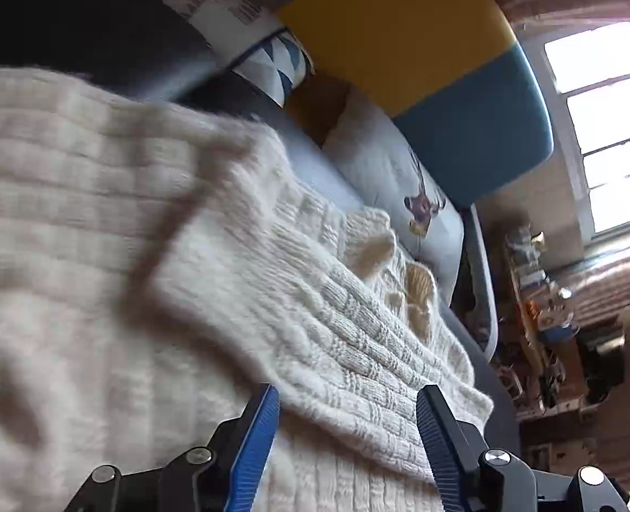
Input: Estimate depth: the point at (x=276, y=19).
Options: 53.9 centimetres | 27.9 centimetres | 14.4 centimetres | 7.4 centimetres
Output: 53.9 centimetres
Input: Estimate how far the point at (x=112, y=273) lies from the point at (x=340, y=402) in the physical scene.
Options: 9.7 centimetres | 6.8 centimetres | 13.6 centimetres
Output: 13.6 centimetres
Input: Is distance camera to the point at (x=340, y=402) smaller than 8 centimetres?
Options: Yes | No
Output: No
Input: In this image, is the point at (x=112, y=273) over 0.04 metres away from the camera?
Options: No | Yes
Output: Yes
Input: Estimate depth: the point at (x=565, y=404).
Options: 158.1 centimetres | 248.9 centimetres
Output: 158.1 centimetres
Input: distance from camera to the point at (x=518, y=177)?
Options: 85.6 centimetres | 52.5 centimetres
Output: 85.6 centimetres
